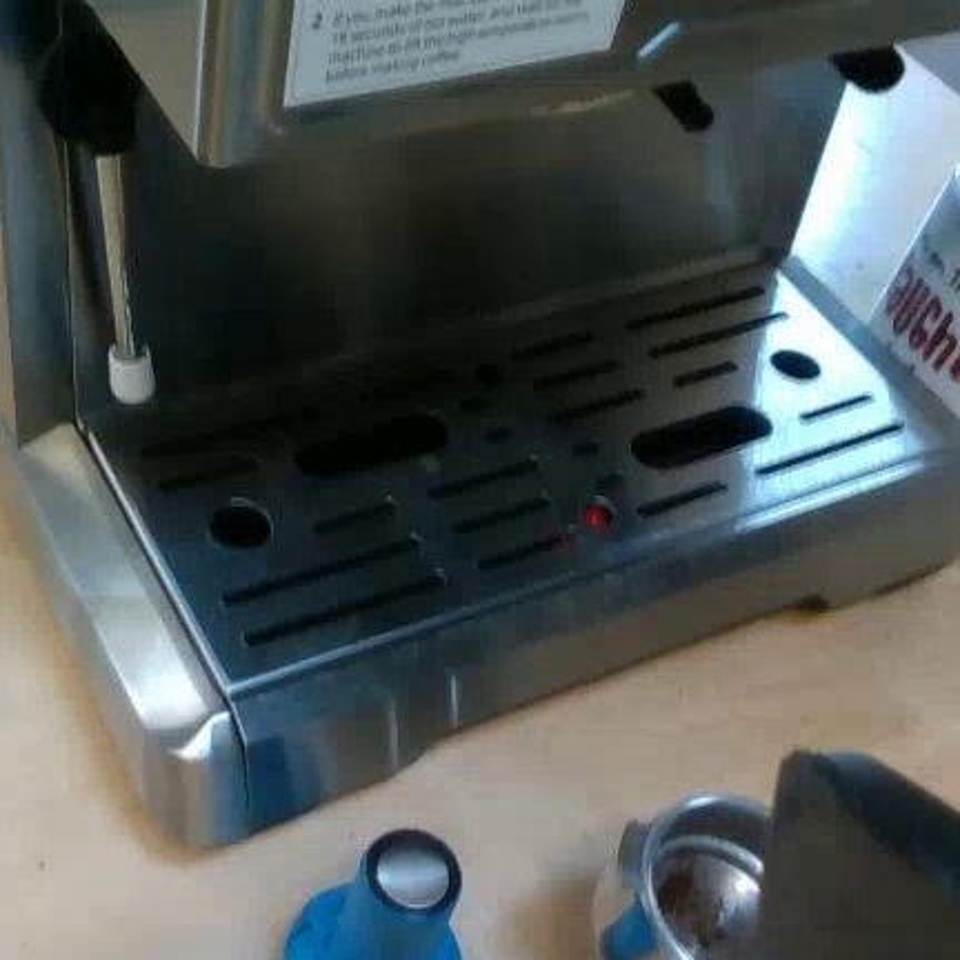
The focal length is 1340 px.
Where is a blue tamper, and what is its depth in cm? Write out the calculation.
Location: (381, 952)
Edge pixels: (285, 946), (461, 946)
Size in the image = 461 - 285 = 176 px
Actual size ~ 4.8 cm
Distance = focal length * actual size / size in the image = 1340 * 4.8 / 176 = 36.5 cm
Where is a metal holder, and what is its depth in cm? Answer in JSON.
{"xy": [696, 916], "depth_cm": 35.9}
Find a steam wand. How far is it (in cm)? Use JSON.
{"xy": [118, 267], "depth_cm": 36.5}
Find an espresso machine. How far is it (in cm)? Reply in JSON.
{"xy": [478, 287], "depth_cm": 46.7}
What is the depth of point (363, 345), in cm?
46.1
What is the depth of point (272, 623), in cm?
38.6
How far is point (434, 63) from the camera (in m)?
0.239
